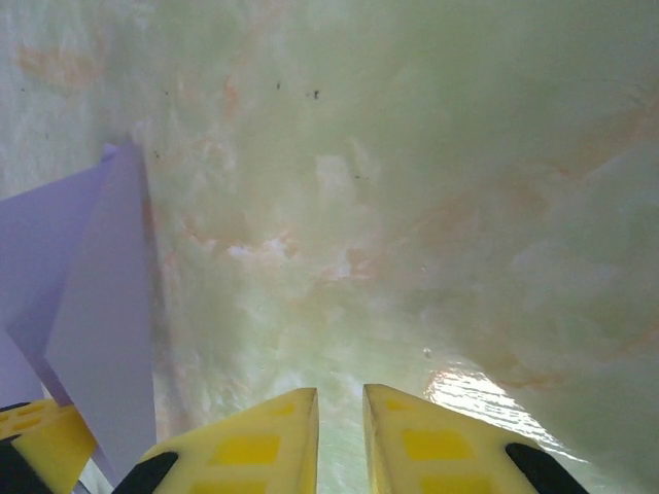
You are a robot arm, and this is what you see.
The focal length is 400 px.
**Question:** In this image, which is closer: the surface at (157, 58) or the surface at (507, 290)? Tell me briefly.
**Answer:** The surface at (507, 290).

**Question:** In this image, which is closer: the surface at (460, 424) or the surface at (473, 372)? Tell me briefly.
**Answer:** The surface at (460, 424).

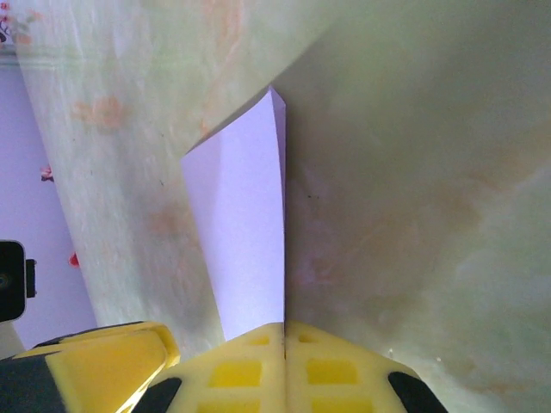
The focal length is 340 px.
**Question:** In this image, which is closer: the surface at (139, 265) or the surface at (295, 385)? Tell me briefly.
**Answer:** The surface at (295, 385).

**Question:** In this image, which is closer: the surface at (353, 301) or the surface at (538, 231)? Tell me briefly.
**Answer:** The surface at (538, 231).

